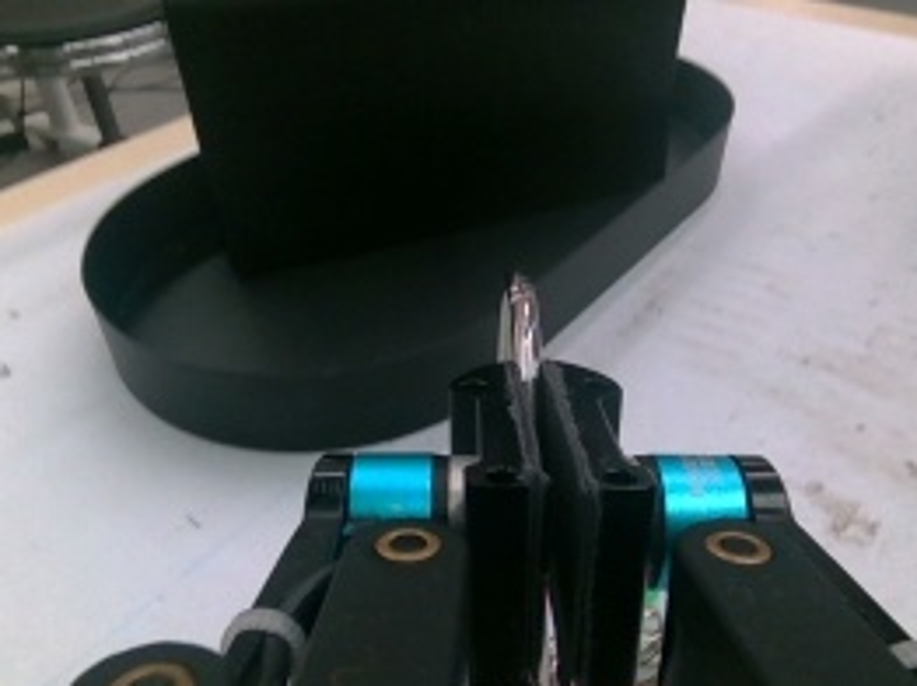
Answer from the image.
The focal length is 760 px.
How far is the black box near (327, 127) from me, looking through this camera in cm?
26.6 cm.
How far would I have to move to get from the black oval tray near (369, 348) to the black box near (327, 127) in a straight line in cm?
8.1 cm.
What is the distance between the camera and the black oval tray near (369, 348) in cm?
25.4 cm.
